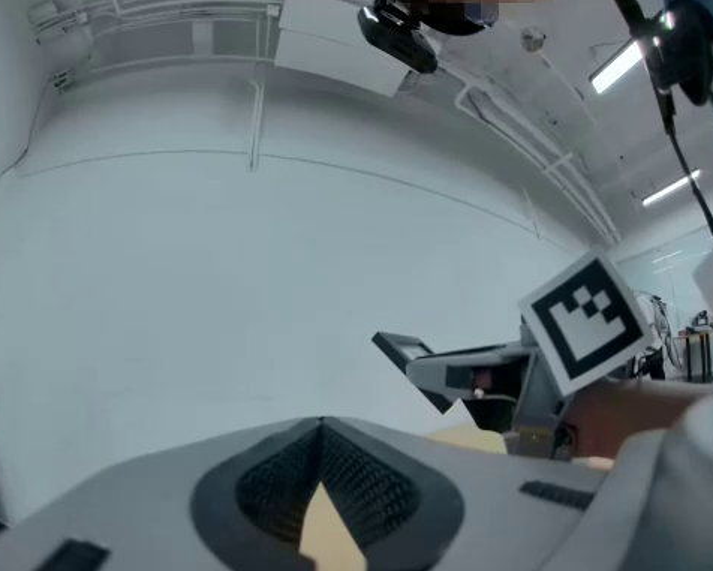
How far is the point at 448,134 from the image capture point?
1.372 meters

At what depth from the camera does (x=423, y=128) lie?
4.208 feet

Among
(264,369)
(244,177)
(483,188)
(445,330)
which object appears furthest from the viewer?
(483,188)

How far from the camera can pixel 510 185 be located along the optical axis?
1.504 meters

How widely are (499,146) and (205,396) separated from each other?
2.513 meters

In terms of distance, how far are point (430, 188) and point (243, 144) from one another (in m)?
0.920

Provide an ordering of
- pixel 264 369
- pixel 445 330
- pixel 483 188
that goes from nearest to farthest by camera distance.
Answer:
pixel 264 369 < pixel 445 330 < pixel 483 188

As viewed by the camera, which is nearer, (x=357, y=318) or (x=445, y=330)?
(x=357, y=318)

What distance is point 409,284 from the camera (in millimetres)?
961

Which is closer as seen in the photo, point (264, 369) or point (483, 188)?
point (264, 369)

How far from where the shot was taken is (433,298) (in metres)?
0.992

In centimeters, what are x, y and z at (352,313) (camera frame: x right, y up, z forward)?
(-1.3, -10.5, 83.5)

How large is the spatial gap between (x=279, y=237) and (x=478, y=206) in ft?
3.773

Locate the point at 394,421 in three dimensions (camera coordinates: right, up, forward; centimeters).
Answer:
(16.6, -53.3, 80.4)

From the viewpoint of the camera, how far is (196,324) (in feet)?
2.014

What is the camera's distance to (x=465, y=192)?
125.5cm

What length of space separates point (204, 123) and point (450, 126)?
1.512 meters

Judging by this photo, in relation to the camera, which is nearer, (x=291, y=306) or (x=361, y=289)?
(x=291, y=306)

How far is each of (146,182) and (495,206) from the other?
183.4 centimetres

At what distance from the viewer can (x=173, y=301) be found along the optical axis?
59.6 cm

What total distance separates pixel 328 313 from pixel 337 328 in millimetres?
64

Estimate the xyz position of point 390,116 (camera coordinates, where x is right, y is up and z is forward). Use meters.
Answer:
(0.225, 0.997, 1.200)

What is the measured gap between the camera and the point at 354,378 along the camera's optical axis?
78.1 cm
